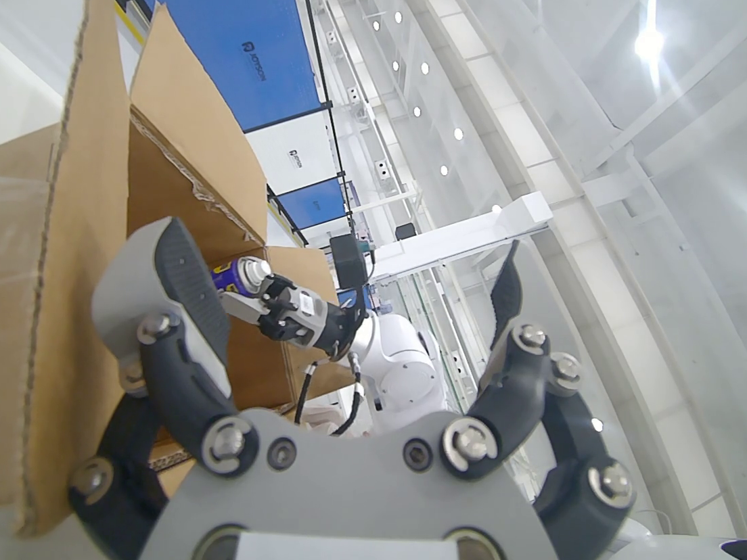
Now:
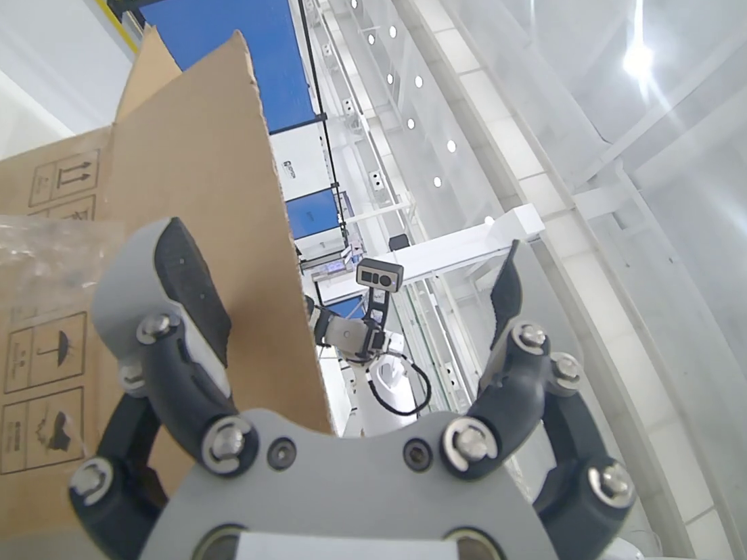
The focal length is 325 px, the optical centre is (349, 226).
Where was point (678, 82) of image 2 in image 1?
[690, 66]
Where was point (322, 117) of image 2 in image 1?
[327, 105]
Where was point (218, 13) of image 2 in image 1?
[222, 0]
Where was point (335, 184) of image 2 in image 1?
[341, 174]
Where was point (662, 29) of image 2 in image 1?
[673, 12]
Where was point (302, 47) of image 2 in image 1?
[307, 35]
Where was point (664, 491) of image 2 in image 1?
[670, 478]
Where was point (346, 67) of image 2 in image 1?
[351, 55]
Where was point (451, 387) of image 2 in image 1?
[458, 375]
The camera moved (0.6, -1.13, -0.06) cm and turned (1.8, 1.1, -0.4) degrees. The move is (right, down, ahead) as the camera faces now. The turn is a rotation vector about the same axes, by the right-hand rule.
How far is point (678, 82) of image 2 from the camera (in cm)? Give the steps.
Same point in image 1: (690, 66)
Lens distortion: too large to triangulate
Depth ≈ 329.1 cm
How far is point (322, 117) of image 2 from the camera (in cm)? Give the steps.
Same point in image 1: (327, 105)
Lens distortion: small
With the camera's turn undone = (327, 105) rotated by (-1.8, -1.1, 0.4) degrees = (322, 116)
Parallax in y = 116 - 117 = -1 px, too small to triangulate
Depth ≈ 311.5 cm
